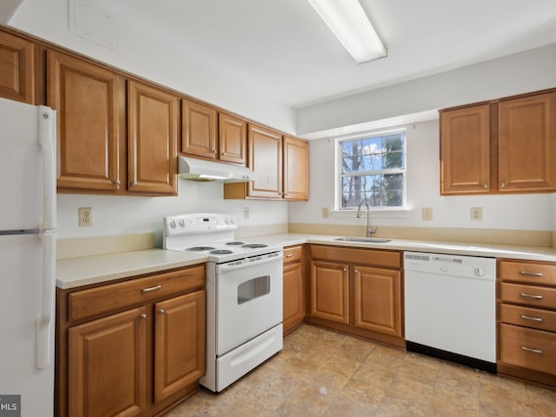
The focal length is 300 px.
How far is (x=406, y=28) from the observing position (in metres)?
2.06

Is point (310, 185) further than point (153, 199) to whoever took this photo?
Yes

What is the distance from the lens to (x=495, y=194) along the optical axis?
101 inches

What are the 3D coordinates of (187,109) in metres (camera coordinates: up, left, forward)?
(0.76, 0.71, 2.27)

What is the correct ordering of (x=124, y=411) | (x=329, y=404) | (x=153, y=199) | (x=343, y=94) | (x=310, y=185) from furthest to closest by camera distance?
(x=310, y=185) > (x=343, y=94) > (x=153, y=199) > (x=329, y=404) > (x=124, y=411)

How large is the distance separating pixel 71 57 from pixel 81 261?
3.90 feet

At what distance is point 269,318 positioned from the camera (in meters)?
2.40

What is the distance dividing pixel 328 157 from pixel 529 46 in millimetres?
1965

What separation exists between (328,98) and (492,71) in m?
1.44

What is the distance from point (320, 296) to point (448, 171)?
1.64 metres

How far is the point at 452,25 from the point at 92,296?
2.72 m

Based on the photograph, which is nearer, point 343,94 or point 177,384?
point 177,384

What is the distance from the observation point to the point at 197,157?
2371mm

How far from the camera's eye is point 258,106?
119 inches

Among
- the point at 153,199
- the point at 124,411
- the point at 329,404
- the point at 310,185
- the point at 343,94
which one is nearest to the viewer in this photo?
the point at 124,411

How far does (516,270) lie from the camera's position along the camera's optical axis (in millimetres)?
2151

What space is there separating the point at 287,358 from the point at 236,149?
185 centimetres

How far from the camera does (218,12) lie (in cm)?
185

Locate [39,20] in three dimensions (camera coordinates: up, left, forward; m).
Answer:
(1.00, 1.26, 1.52)

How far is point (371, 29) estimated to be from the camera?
6.58ft

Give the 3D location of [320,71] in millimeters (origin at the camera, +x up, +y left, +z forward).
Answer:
(1230, -373, 2690)

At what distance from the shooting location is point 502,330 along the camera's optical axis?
7.18 ft

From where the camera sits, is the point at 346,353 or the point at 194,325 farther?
the point at 346,353
